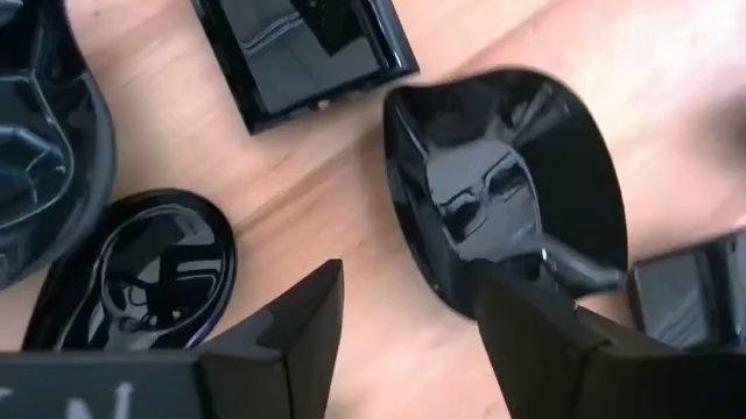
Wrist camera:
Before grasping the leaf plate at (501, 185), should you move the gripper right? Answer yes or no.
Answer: Yes.
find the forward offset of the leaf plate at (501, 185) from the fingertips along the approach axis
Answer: 2.5 centimeters.
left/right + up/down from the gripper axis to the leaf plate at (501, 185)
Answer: 3.2 centimeters right, 2.1 centimeters up.
